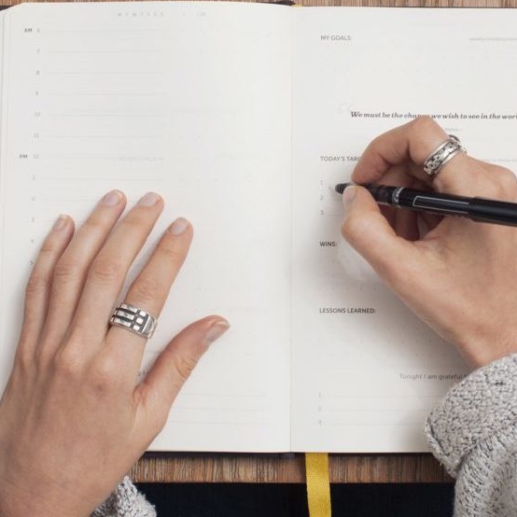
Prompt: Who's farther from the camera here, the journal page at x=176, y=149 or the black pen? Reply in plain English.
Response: The journal page.

